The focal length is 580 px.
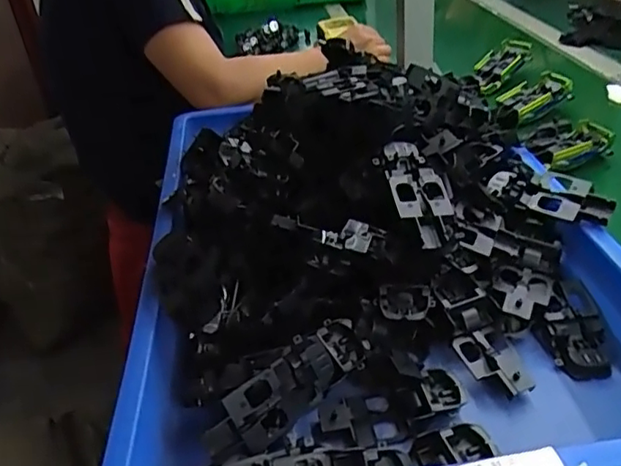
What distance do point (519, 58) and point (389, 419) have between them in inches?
29.35

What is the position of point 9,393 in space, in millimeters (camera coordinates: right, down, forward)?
(-824, 438, 1598)

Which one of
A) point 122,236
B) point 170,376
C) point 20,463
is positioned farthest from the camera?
point 122,236

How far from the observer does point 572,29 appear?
3.701ft

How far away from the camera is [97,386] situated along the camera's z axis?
5.214ft

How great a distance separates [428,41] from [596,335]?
478 mm

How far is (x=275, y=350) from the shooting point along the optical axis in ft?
1.319

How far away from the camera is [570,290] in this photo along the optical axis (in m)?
0.473

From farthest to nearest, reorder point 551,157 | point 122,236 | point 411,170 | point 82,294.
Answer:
point 82,294
point 122,236
point 551,157
point 411,170

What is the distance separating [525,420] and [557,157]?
0.379m

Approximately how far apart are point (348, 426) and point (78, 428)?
85.2cm

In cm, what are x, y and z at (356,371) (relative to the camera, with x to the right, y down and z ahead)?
(3.4, 10.2, 43.1)

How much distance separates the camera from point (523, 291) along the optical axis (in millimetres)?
460

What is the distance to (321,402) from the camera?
0.431 metres

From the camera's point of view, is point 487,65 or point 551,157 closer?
point 551,157

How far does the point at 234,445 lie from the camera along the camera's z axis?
371 millimetres

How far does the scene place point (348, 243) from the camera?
432 mm

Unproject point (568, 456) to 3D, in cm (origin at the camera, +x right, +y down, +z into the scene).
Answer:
(13.5, 11.7, 30.5)

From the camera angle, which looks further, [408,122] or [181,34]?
[181,34]

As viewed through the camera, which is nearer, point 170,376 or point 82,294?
point 170,376

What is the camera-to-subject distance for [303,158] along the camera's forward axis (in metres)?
0.497

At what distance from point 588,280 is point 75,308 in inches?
53.38

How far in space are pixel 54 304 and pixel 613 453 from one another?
1473 millimetres
